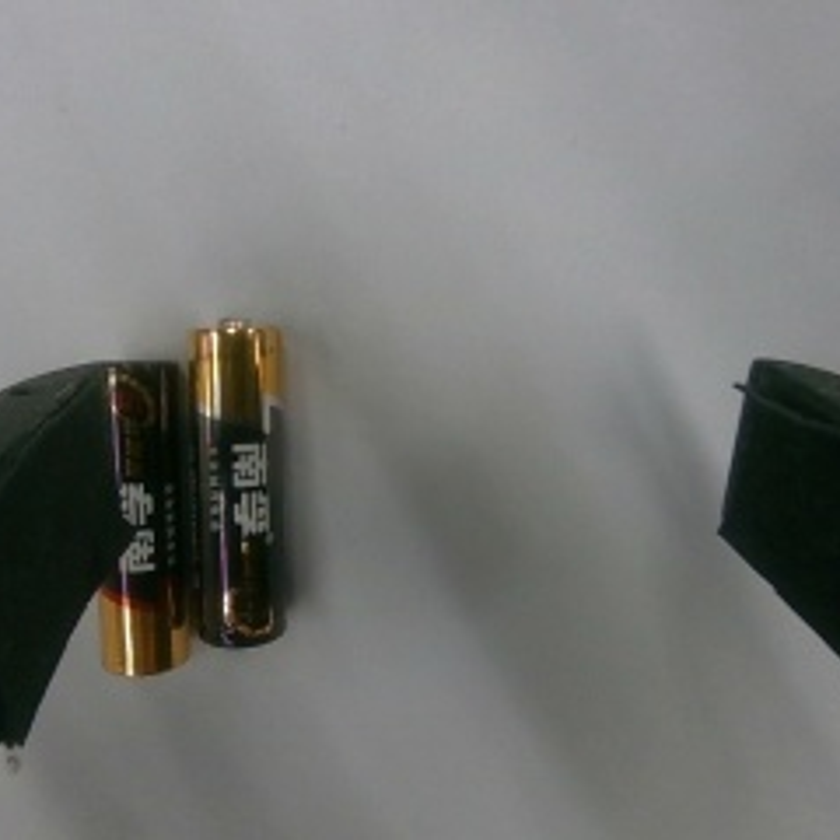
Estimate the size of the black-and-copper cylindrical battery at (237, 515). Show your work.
Real size ≈ 5.0 cm
Opposite edges: (237, 320), (237, 645)
Size in pixels = 645 - 320 = 325 px
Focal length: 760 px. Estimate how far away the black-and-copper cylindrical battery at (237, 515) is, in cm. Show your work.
Depth = focal length · real size / size in pixels = 760 · 5.0 / 325 = 11.7 cm
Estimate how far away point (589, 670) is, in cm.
12.5
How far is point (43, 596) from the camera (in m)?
0.079
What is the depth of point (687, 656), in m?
0.123
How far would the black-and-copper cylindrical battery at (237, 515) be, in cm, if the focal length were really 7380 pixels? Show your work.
Depth = focal length · real size / size in pixels = 7380 · 5.0 / 325 = 113.5 cm
